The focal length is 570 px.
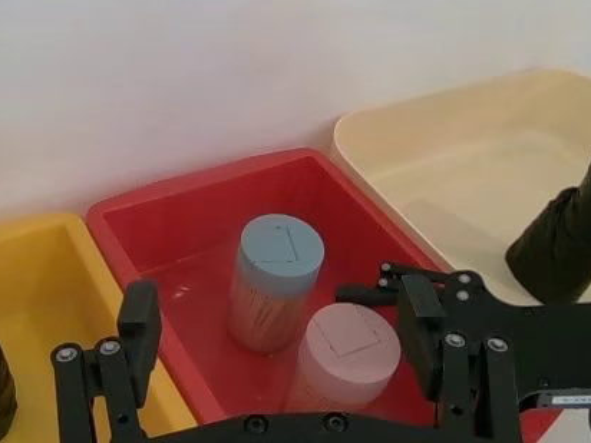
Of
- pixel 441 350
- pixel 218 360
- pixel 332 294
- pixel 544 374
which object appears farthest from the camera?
pixel 332 294

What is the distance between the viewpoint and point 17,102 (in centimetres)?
29.4

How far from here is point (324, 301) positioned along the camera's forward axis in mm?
421

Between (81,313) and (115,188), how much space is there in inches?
3.35

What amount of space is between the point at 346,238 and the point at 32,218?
8.38 inches

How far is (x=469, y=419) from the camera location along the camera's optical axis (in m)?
0.137

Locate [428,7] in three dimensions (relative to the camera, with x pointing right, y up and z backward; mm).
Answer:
(104, 168, -452)

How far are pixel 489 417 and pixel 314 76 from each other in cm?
32.9

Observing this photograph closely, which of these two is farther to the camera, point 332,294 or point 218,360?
point 332,294

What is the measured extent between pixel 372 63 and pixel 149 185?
20.3 cm

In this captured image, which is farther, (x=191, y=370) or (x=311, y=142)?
(x=311, y=142)

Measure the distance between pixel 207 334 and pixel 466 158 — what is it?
0.372 meters

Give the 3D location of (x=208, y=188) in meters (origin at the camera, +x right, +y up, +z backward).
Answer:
(-0.061, 0.023, -0.394)

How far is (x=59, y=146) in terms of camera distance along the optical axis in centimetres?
32.8

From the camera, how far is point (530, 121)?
2.178 ft

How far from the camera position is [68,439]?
0.419 ft

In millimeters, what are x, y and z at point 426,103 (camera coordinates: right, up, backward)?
(122, 109, -533)

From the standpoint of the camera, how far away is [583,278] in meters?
0.461

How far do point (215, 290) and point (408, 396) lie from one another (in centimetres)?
15.2

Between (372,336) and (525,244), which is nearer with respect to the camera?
(372,336)

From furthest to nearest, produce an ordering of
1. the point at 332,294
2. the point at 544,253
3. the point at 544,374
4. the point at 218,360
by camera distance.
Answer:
the point at 544,253
the point at 332,294
the point at 218,360
the point at 544,374

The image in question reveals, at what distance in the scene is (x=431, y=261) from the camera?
367mm

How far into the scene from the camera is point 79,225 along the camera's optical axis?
0.335 m
